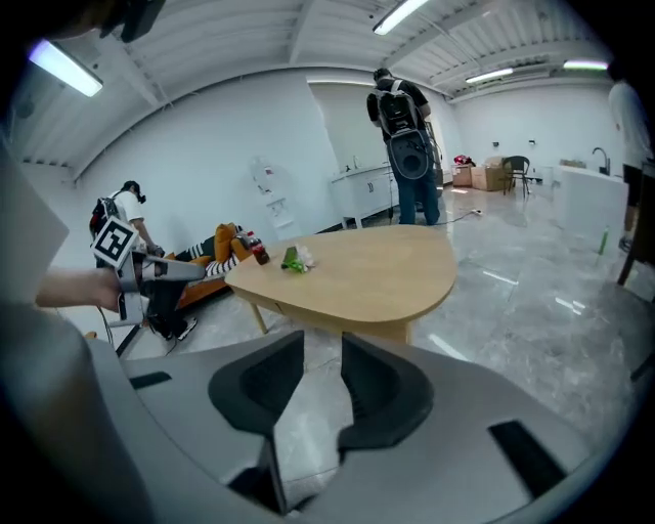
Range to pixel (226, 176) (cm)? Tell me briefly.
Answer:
In camera coordinates, pixel (226, 176) has a depth of 164.9 centimetres.
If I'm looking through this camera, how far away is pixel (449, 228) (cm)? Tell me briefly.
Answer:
The camera sees pixel (449, 228) at a depth of 132.5 centimetres.
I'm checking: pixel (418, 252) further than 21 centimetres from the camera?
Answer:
Yep
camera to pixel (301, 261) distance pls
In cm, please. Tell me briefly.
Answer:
In camera coordinates, pixel (301, 261) has a depth of 48.5 centimetres.
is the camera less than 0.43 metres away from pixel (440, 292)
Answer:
Yep
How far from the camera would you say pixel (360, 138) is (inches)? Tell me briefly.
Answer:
Seen from the camera, pixel (360, 138) lies at a depth of 87.8 inches.
